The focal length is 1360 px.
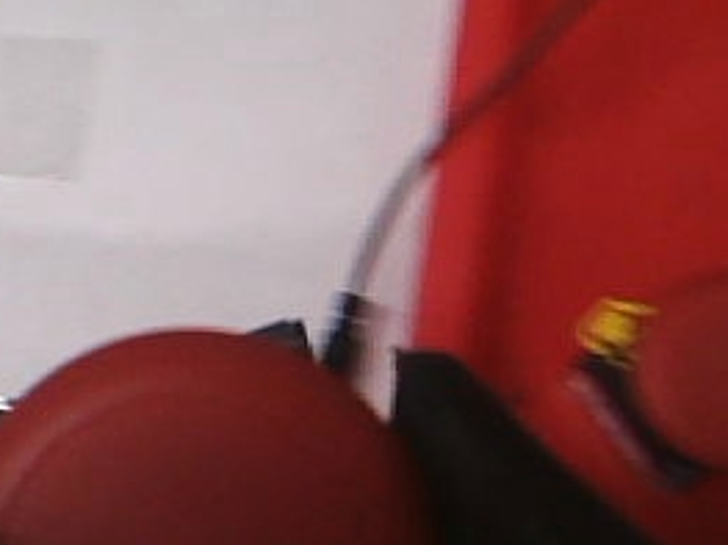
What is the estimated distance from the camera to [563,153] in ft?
1.174

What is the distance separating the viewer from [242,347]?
0.338 ft

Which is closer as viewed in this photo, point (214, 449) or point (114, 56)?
point (214, 449)

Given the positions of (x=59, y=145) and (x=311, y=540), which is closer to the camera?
(x=311, y=540)

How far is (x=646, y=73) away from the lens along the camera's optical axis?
1.187 feet

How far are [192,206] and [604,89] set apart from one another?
11.1 cm

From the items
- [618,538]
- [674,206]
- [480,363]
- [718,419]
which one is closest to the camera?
[618,538]

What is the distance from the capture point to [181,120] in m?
0.362

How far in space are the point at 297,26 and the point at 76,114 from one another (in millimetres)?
65

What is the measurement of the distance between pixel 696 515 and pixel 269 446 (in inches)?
10.21

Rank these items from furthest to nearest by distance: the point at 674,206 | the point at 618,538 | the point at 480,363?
the point at 674,206
the point at 480,363
the point at 618,538

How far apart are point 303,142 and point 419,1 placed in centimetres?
5.0

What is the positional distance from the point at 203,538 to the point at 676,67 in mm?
289

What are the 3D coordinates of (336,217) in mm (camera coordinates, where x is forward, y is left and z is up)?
(358, 7, 14)

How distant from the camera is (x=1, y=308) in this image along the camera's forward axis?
35.3cm

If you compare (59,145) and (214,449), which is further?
(59,145)

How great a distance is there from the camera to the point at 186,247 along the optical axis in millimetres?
356

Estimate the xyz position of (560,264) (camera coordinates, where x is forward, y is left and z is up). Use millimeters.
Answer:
(352, -48, 3)

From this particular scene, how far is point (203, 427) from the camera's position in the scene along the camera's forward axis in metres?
0.099

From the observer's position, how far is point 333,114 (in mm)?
362

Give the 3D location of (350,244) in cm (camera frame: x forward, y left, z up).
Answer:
(35.7, 0.4, 0.7)

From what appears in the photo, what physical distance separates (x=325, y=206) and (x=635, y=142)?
80 mm

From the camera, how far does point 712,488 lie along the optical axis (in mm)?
342
